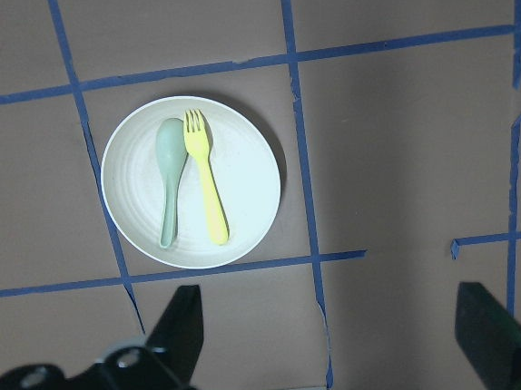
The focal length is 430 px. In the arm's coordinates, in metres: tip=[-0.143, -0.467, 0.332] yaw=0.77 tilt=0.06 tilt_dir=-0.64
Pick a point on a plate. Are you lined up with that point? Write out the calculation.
Plate: pixel (242, 162)
Going straight down, the gripper lands at: (311, 149)
Gap right in the image ≈ -0.078 m
Gap up in the image ≈ -0.014 m
Image right, in the arm's axes = (cos(yaw), sin(yaw)) = (cos(0.77), sin(0.77)) = (0.718, 0.696)
Image up, in the arm's axes = (-sin(yaw), cos(yaw)) = (-0.696, 0.718)
Move = gap right × image right + gap up × image up = -0.078 × (0.718, 0.696) + (-0.014) × (-0.696, 0.718) = (-0.046, -0.064) m
Target = tip + move = (-0.143, -0.467) + (-0.046, -0.064) = (-0.189, -0.531) m
Length of the move = √((-0.046)² + (-0.064)²) = 0.079 m
Lined up (within 0.02 m)? 0.079 ≥ 0.02, so no
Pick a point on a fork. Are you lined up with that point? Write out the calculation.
Fork: pixel (194, 125)
Going straight down, the gripper lands at: (311, 149)
Gap right in the image ≈ -0.126 m
Gap up in the image ≈ 0.030 m
Image right, in the arm's axes = (cos(yaw), sin(yaw)) = (cos(0.77), sin(0.77)) = (0.718, 0.696)
Image up, in the arm's axes = (-sin(yaw), cos(yaw)) = (-0.696, 0.718)
Move = gap right × image right + gap up × image up = -0.126 × (0.718, 0.696) + 0.030 × (-0.696, 0.718) = (-0.111, -0.066) m
Target = tip + move = (-0.143, -0.467) + (-0.111, -0.066) = (-0.254, -0.533) m
Length of the move = √((-0.111)² + (-0.066)²) = 0.129 m
Lined up (within 0.02 m)? 0.129 ≥ 0.02, so no
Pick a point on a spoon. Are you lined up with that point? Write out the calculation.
Spoon: pixel (170, 148)
Going straight down, the gripper lands at: (311, 149)
Gap right in the image ≈ -0.154 m
Gap up in the image ≈ 0.007 m
Image right, in the arm's axes = (cos(yaw), sin(yaw)) = (cos(0.77), sin(0.77)) = (0.718, 0.696)
Image up, in the arm's axes = (-sin(yaw), cos(yaw)) = (-0.696, 0.718)
Move = gap right × image right + gap up × image up = -0.154 × (0.718, 0.696) + 0.007 × (-0.696, 0.718) = (-0.115, -0.102) m
Target = tip + move = (-0.143, -0.467) + (-0.115, -0.102) = (-0.258, -0.569) m
Length of the move = √((-0.115)² + (-0.102)²) = 0.154 m
Lined up (within 0.02 m)? 0.154 ≥ 0.02, so no
